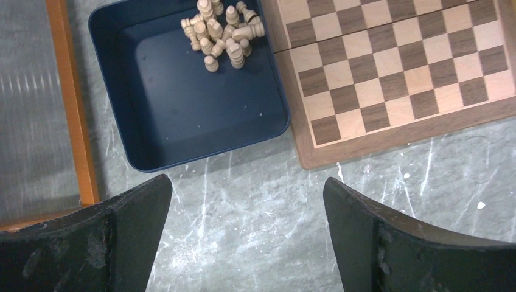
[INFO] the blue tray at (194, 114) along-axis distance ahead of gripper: 16 centimetres
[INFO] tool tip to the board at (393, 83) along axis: 18 centimetres
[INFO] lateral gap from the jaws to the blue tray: 8 centimetres to the left
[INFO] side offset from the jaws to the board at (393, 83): 17 centimetres to the right
